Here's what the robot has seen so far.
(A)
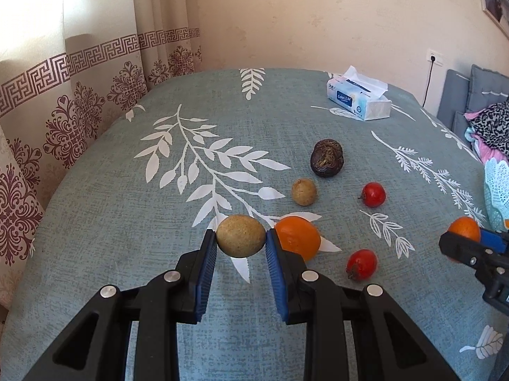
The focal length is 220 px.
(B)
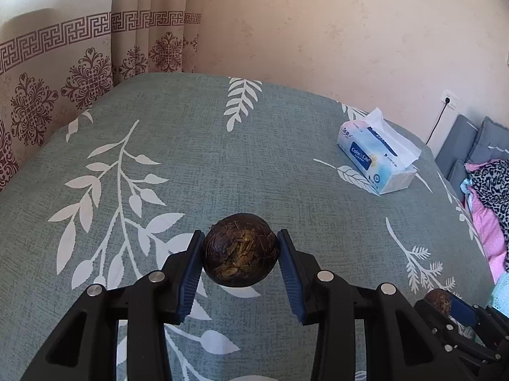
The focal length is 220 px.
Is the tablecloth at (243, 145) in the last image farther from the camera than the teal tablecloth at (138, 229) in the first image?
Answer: Yep.
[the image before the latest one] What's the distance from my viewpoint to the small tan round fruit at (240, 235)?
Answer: 113 mm.
